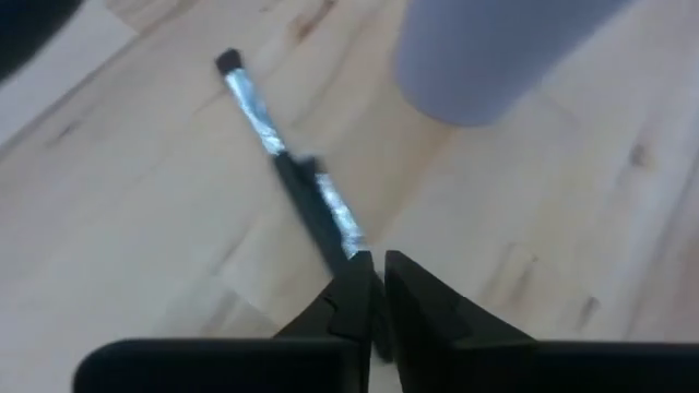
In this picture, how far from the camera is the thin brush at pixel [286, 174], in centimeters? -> 13.3 centimeters
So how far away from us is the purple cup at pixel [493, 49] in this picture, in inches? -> 4.1 inches
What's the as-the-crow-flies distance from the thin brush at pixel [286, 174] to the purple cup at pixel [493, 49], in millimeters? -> 81 millimeters
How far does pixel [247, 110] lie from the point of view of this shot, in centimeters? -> 14.1 centimeters
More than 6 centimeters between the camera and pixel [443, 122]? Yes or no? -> Yes
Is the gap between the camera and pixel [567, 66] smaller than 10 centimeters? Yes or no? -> No
